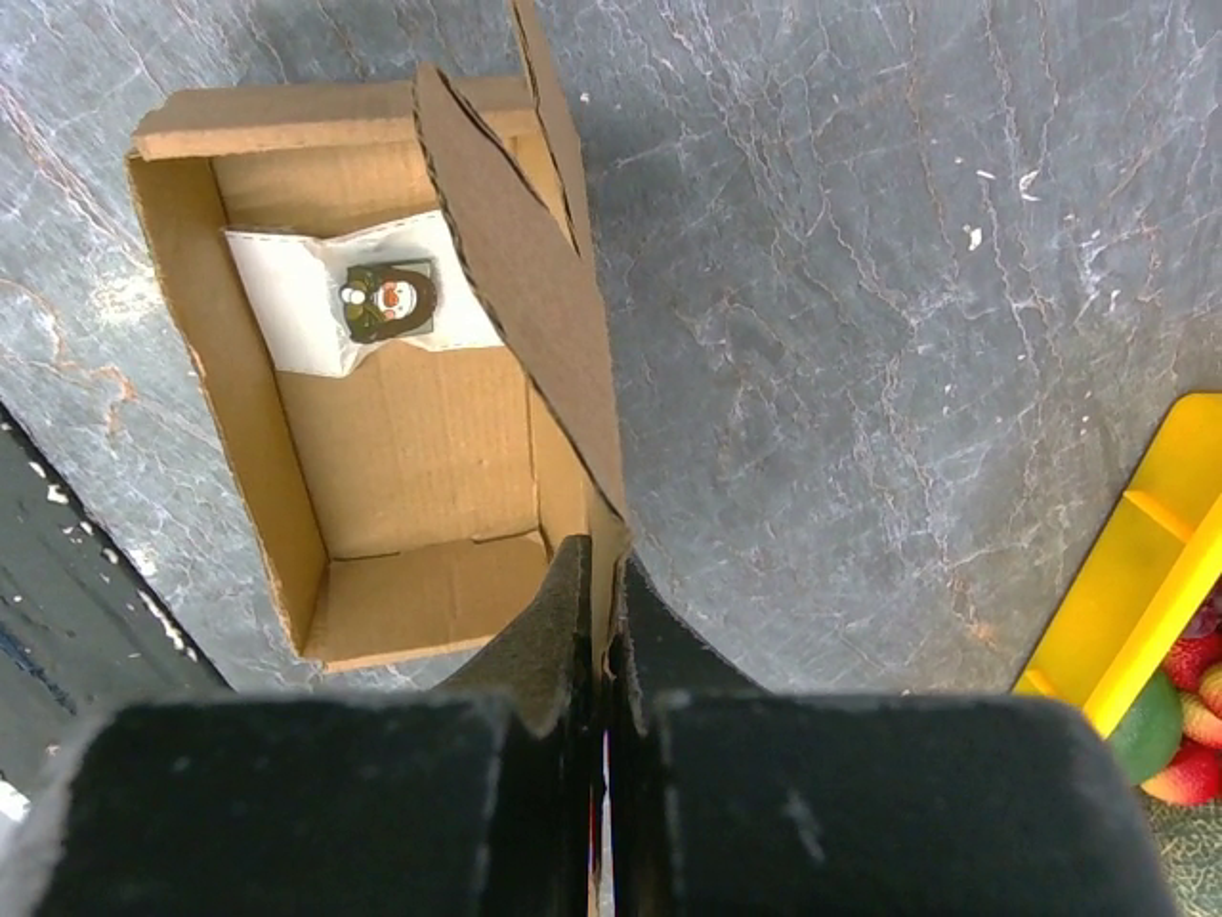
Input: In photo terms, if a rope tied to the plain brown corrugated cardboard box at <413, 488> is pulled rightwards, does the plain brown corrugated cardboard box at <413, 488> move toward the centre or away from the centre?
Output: toward the centre
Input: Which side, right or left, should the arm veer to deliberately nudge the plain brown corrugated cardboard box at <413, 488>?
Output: left
